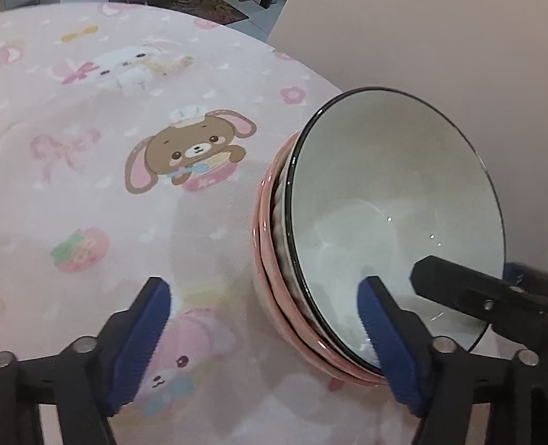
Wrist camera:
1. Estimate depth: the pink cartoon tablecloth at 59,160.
0.149 meters
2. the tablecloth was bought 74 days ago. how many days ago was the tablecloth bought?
it was bought 74 days ago.
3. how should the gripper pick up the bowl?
pinch it gently by the rim with one finger inside and one outside, and don't squeeze too hard.
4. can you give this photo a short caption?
robot gripper reaching for a tilted bowl
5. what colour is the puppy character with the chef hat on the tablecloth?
the puppy is brown.
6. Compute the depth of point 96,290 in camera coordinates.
0.133 meters
